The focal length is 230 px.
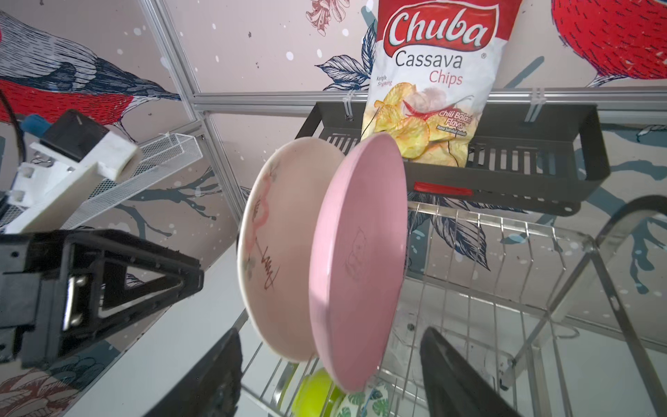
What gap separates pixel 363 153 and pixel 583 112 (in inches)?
13.24

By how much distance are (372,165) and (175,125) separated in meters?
0.65

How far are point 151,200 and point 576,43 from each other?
0.87 metres

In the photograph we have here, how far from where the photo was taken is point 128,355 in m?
0.54

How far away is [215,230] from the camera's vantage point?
2.612 ft

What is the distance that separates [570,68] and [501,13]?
14.2 centimetres

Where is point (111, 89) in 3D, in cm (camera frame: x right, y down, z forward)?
(-47.9, -23.4, 50.7)

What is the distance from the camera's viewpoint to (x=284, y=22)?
46.0 cm

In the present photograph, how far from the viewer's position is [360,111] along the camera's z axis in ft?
1.40

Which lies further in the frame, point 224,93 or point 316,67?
point 224,93

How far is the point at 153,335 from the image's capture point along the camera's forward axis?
0.57 m

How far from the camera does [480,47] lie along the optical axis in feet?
0.94

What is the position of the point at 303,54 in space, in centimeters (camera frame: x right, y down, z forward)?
(-5.9, -28.7, 47.7)

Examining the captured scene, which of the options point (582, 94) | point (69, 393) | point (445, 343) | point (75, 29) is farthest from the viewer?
point (69, 393)

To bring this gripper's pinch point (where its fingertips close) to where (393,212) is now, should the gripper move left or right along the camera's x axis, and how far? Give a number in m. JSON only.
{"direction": "right", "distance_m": 0.072}

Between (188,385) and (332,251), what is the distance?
0.08m

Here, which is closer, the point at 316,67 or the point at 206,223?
the point at 316,67

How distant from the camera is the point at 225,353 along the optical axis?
7.9 cm

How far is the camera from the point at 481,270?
22.15 inches

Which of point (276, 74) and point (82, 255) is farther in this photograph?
point (276, 74)

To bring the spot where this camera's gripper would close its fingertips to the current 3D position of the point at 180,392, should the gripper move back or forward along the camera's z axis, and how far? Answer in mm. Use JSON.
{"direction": "back", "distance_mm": 32}

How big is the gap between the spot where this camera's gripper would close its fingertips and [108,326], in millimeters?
148

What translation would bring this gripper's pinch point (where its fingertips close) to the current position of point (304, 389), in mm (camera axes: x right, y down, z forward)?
(-39, 197, 243)

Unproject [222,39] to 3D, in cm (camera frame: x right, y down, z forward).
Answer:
(-24.9, -35.1, 53.1)

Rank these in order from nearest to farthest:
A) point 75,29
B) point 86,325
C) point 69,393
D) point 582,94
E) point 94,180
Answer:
point 86,325
point 94,180
point 582,94
point 75,29
point 69,393

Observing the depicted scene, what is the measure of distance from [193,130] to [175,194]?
17.8 centimetres

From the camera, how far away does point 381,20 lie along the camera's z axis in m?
0.34
